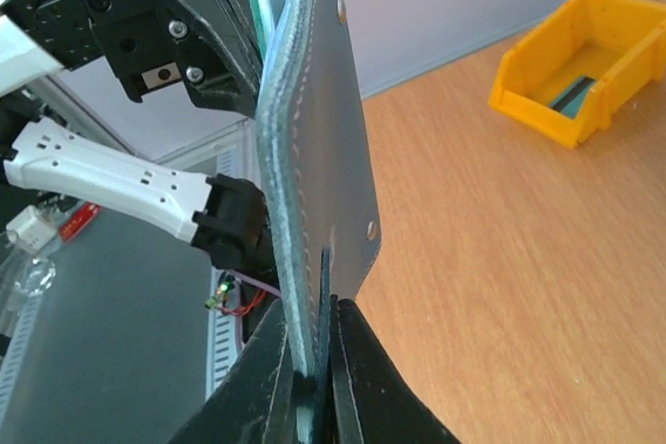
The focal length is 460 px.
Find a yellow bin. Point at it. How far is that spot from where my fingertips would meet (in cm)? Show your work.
Where the fingertips would meet: pixel (313, 322), depth ≈ 9.5 cm
Yellow bin: pixel (568, 75), depth ≈ 58.4 cm
Ahead = object depth - fingertip depth = 58.4 - 9.5 = 48.9 cm
Right of the fingertips ≈ 32.8 cm
Down from the fingertips ≈ -14.1 cm
Straight-line distance = sqrt(ahead^2 + right^2 + down^2) = sqrt(48.9^2 + 32.8^2 + (-14.1)^2) = 60.5 cm
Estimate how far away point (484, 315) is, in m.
0.449
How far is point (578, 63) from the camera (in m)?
0.587
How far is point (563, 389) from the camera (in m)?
0.385
